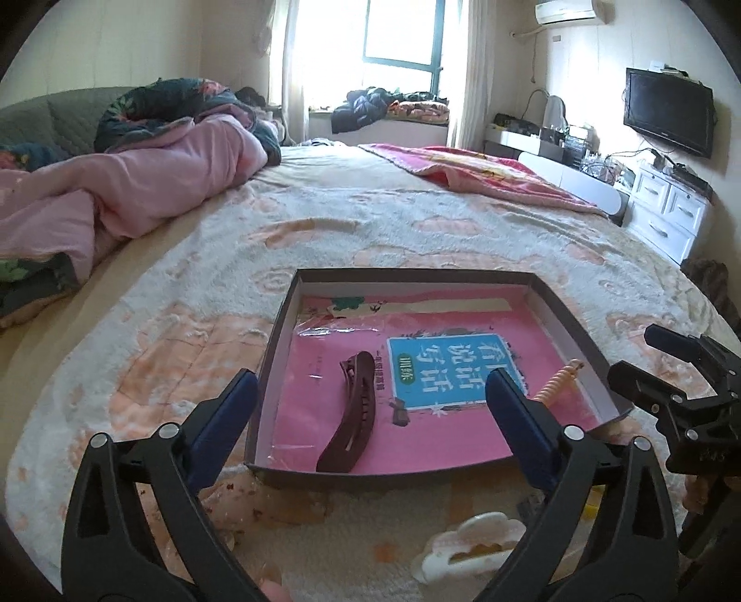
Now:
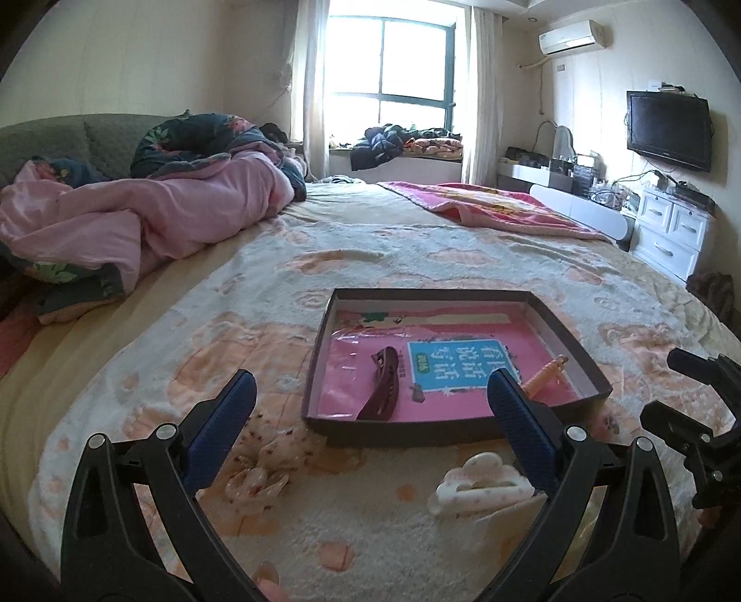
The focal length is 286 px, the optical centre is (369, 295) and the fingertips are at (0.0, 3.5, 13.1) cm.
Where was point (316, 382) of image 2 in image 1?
[268, 400]
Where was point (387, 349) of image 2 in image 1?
[360, 356]
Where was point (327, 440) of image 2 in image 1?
[281, 493]
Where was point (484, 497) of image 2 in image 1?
[483, 567]
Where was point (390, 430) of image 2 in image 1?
[363, 481]
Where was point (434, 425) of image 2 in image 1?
[422, 475]
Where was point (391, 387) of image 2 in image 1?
[365, 408]
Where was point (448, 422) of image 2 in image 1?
[440, 471]
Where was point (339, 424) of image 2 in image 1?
[296, 475]
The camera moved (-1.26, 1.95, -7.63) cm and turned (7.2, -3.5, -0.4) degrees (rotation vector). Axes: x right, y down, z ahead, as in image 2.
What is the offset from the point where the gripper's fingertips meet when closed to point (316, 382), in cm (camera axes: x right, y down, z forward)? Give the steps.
Same point in image 1: (268, 400)
Lens distortion: too large to triangulate
Estimated depth ≈ 25.6 cm
Right of the camera ≈ -5.0 cm
Down from the camera ≈ 8.2 cm
From the fingertips = (right, down, depth) - fingertips = (-5.0, 8.2, 25.6) - (0.0, 3.5, 13.1) = (-5.0, 4.7, 12.5) cm
Would the fingertips close on that exact spot? no
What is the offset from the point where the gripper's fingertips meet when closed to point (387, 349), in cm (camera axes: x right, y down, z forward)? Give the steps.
Same point in image 1: (360, 356)
Lens distortion: small
Corrected for the turn = (360, 356) rotated by (-7.2, 3.5, 0.4) degrees = (377, 395)
Shift in y = 395 - 349 = 46 px
Pixels from centre = 395 - 295 = 100 px
Depth = (focal length * move down - pixels from centre * move ahead) / shift = (286 * 1.95 - 100 * (-7.63)) / 46 = (557.7 - (-763)) / 46 = 1320.7 / 46 = 28.7 cm
Right of the camera ≈ 1.8 cm
Down from the camera ≈ 5.6 cm
From the fingertips = (right, down, depth) - fingertips = (1.8, 5.6, 28.7) - (0.0, 3.5, 13.1) = (1.8, 2.1, 15.6) cm
Would the fingertips close on that exact spot? no
